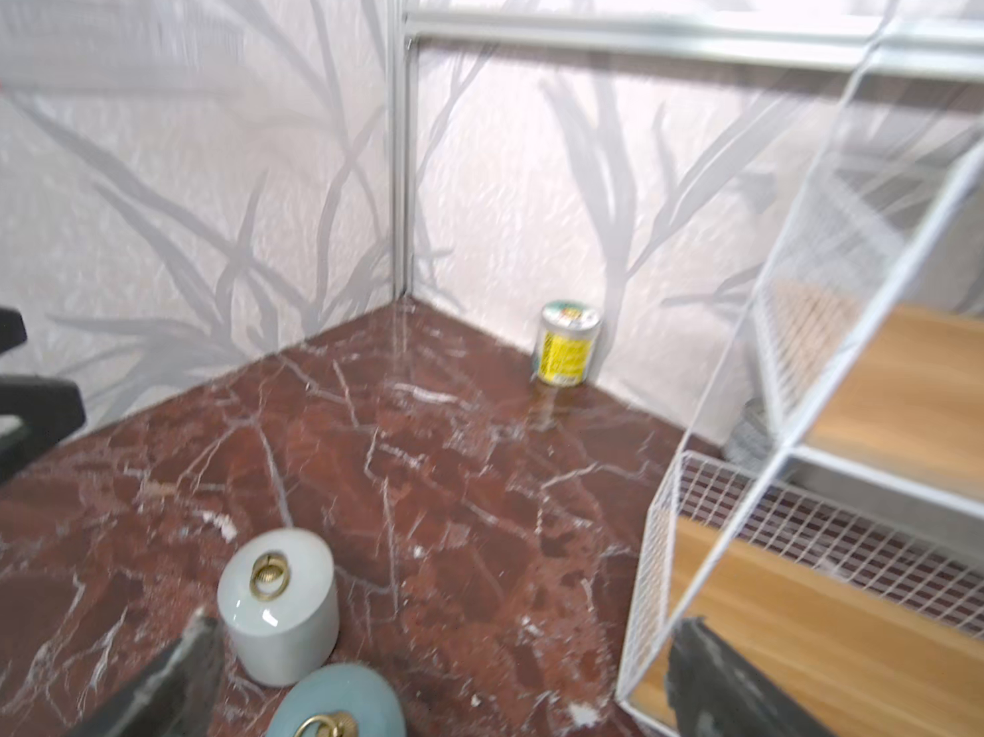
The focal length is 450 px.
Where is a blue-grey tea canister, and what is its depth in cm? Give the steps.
Position in the image: (336, 730)
Opposite edges: (272, 719), (403, 719)
Size in pixels = 403 - 272 = 131 px
True size ≈ 7.1 cm
Depth = focal length × true size / size in pixels = 450 × 7.1 / 131 = 24.4 cm
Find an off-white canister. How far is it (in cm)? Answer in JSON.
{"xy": [279, 606], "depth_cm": 28.5}
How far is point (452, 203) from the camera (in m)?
0.731
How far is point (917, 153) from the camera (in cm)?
39.0
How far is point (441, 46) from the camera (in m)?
0.638
